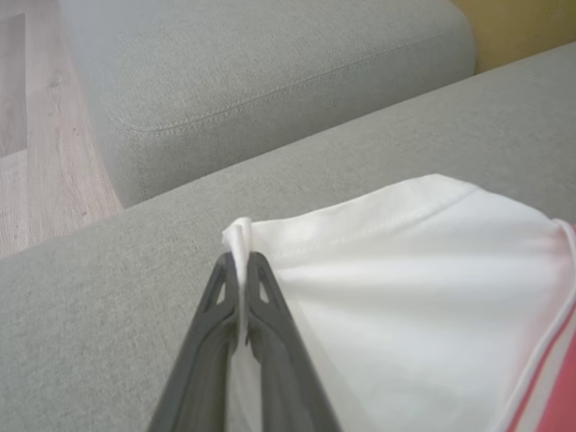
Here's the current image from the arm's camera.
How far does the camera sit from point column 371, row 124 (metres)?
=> approximately 0.300m
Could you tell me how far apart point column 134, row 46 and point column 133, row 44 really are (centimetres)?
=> approximately 0.8cm
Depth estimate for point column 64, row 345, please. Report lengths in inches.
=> approximately 6.4in
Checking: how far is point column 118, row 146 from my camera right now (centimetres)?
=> approximately 36.6cm
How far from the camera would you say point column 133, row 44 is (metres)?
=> approximately 0.417m
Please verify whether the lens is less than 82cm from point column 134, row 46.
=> yes
